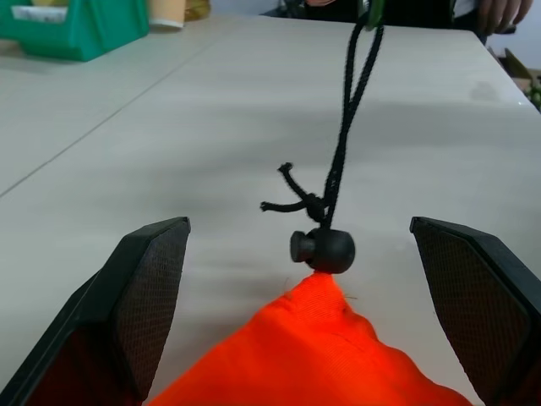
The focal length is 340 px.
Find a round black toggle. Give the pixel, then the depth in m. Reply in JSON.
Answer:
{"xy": [322, 251], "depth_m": 0.109}

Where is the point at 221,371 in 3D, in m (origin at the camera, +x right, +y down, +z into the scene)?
(-0.015, 0.050, 0.099)

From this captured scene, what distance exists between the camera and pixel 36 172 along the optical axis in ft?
0.774

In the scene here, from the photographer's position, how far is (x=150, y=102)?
32.9cm

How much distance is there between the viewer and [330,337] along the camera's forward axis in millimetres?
102

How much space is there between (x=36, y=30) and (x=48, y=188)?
0.298m

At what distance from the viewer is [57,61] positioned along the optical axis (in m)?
0.423

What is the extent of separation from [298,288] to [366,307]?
4.5 cm

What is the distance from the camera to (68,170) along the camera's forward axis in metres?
0.238

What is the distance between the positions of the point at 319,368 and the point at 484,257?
0.053m

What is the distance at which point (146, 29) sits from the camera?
1.694ft

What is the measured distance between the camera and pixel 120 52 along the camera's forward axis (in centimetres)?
45.7

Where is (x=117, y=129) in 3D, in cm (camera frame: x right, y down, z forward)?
(-13.2, -6.5, 28.5)

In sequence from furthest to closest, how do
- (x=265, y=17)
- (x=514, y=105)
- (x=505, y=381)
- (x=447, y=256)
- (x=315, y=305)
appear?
1. (x=265, y=17)
2. (x=514, y=105)
3. (x=315, y=305)
4. (x=447, y=256)
5. (x=505, y=381)

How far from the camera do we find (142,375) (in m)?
0.066

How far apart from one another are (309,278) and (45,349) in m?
0.079

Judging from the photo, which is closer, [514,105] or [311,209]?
[311,209]

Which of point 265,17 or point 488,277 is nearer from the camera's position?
point 488,277
